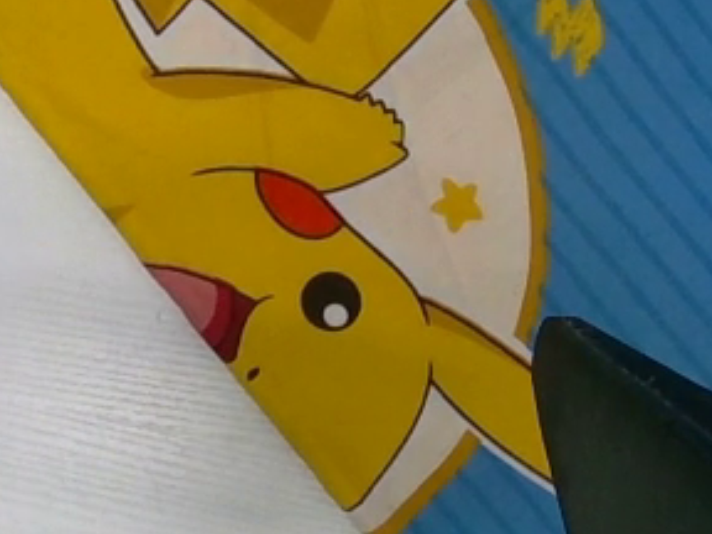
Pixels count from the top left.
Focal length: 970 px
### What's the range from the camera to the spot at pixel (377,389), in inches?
~12 inches.

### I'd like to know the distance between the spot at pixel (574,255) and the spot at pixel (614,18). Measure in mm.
~75 millimeters.

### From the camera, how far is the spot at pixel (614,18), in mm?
~305 millimeters.

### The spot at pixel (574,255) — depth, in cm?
~31 centimeters.

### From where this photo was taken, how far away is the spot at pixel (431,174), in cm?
~31 centimeters.

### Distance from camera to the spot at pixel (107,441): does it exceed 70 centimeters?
No.

